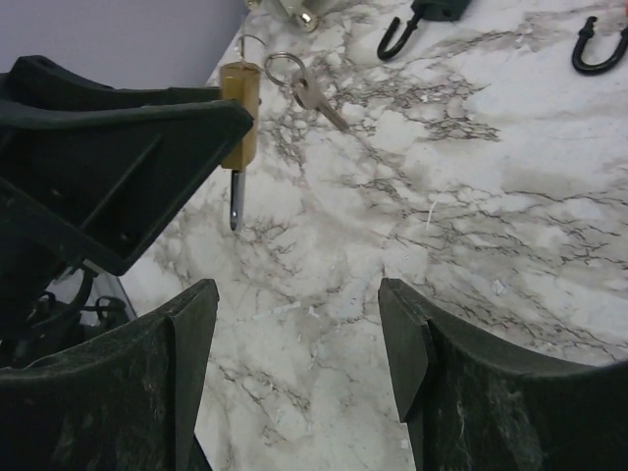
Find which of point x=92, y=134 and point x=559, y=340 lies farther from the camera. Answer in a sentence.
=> That's point x=559, y=340.
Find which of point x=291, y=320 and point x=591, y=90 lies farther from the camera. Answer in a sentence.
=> That's point x=291, y=320.
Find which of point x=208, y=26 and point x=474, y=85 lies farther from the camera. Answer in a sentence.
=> That's point x=208, y=26.
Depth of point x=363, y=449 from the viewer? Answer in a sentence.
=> The camera is 10.8 inches from point x=363, y=449.
